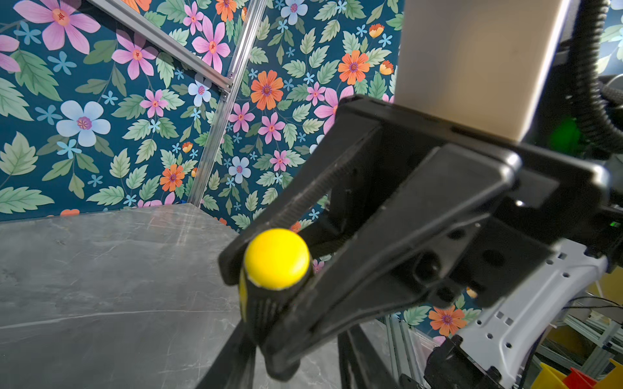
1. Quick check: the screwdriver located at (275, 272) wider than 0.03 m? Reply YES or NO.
NO
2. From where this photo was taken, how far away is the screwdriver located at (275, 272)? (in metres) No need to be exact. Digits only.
0.06
